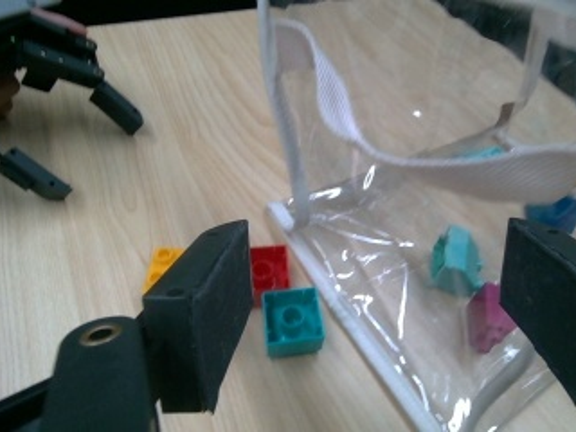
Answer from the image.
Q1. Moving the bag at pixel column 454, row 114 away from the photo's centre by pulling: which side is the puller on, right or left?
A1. right

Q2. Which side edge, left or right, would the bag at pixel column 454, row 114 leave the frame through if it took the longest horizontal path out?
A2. left

